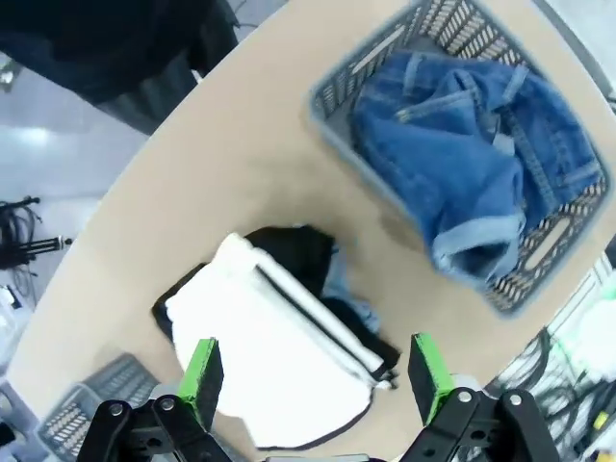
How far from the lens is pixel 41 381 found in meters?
0.489

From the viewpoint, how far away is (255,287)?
1.102 feet

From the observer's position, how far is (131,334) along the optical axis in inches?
18.13

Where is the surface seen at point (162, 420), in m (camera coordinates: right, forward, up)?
(-0.041, 0.084, -0.054)

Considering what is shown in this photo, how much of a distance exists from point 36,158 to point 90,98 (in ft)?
4.281

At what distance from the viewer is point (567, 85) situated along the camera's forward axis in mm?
384

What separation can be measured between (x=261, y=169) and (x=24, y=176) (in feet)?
5.502

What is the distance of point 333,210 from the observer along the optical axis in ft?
1.392

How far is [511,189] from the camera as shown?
237mm

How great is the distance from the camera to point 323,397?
36.4 cm

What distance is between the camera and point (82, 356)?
47.3cm

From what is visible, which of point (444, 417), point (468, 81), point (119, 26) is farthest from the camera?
point (119, 26)

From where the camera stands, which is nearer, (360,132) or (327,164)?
(360,132)

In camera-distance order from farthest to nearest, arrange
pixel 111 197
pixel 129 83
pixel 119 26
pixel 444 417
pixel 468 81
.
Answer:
pixel 129 83, pixel 111 197, pixel 119 26, pixel 468 81, pixel 444 417

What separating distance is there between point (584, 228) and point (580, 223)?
1.2 cm

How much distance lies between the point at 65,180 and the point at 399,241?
5.115 feet

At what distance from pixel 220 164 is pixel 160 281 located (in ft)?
0.594

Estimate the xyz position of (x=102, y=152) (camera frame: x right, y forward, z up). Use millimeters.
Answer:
(-892, 1320, 351)

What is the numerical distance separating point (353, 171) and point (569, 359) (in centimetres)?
65.2

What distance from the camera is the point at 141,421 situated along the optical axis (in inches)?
3.44

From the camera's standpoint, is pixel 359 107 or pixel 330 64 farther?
pixel 330 64

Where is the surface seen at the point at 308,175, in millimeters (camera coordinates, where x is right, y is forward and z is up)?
(3, 420, 69)

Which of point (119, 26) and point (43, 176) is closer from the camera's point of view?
point (119, 26)
